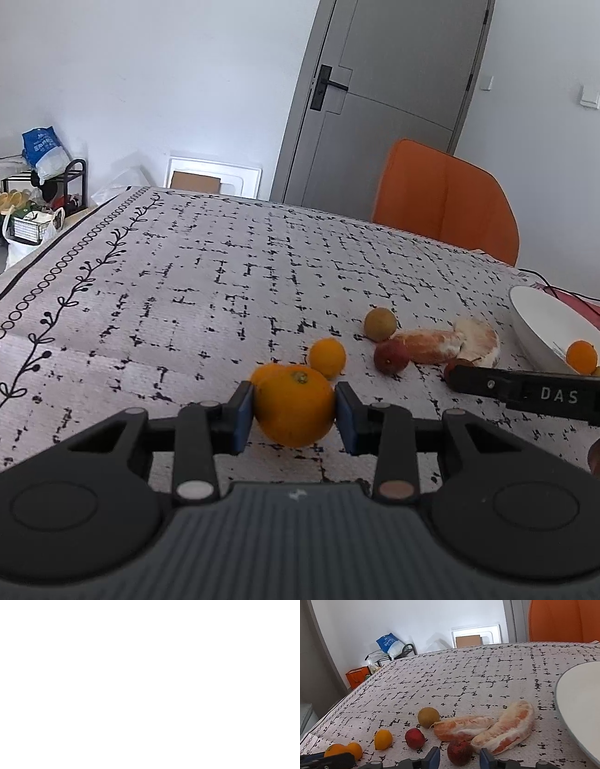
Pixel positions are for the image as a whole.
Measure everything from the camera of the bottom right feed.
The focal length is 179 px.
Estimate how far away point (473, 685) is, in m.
0.280
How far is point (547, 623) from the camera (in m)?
0.510
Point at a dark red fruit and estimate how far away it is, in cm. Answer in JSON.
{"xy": [459, 752], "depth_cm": 16.4}
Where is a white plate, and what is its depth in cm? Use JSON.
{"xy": [593, 703], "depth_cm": 17.3}
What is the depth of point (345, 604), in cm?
165.5
